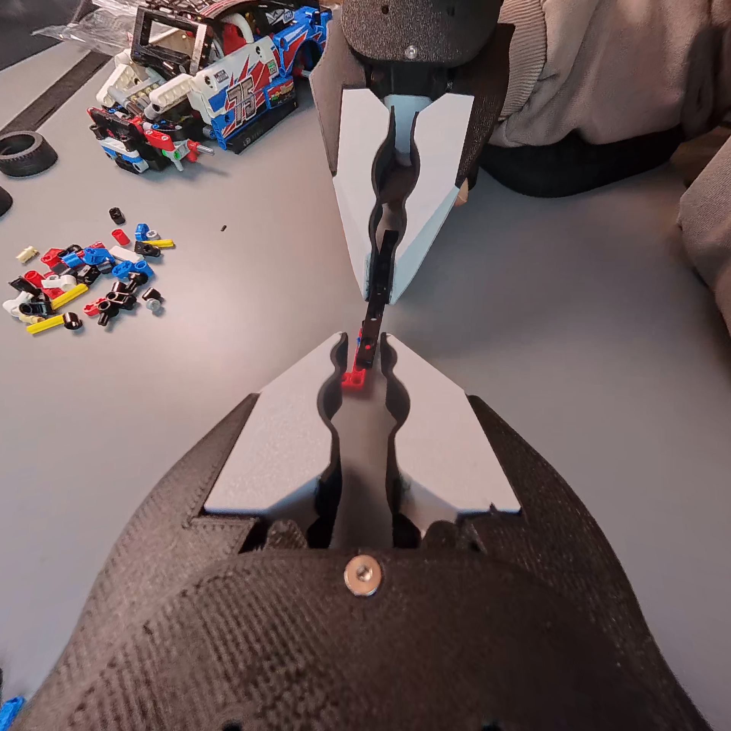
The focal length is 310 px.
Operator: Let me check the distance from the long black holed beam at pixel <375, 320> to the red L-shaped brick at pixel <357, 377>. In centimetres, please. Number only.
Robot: 3.4
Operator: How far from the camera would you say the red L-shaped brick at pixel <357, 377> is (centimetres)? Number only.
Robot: 17.0
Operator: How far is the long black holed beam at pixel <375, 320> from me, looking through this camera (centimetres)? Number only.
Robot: 15.7
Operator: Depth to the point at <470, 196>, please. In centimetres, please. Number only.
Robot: 25.2
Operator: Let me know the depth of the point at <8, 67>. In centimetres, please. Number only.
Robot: 33.9
